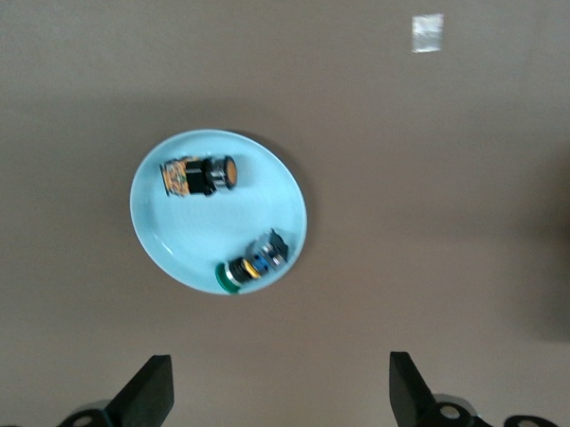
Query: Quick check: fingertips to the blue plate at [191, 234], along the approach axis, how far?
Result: 0.250 m
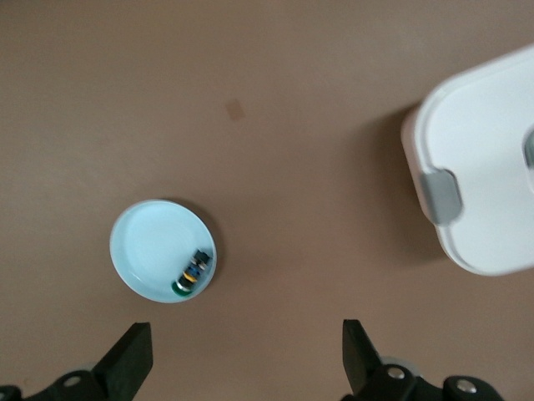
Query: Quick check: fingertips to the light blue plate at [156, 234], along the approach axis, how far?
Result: 0.396 m
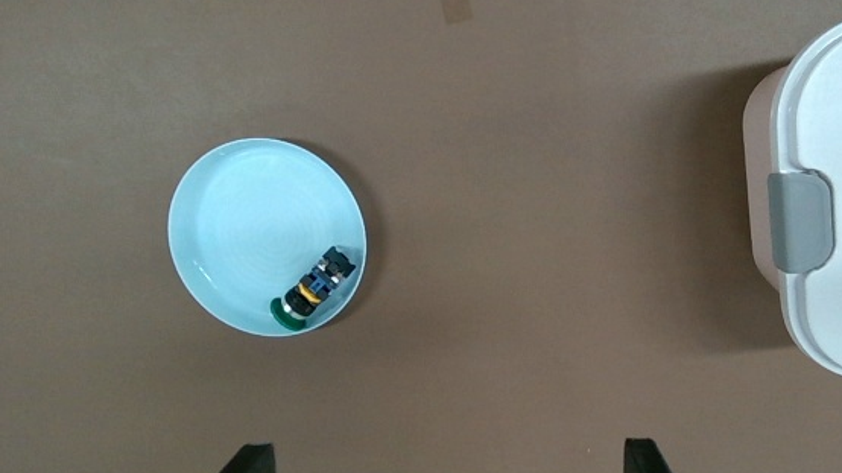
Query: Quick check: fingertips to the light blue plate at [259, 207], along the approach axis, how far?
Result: 0.384 m
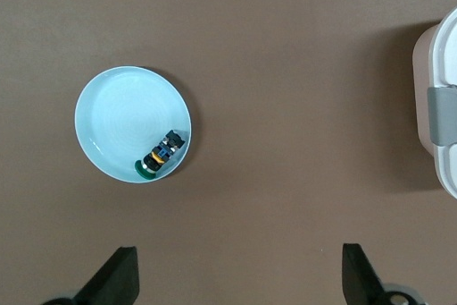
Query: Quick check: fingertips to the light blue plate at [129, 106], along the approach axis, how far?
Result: 0.383 m
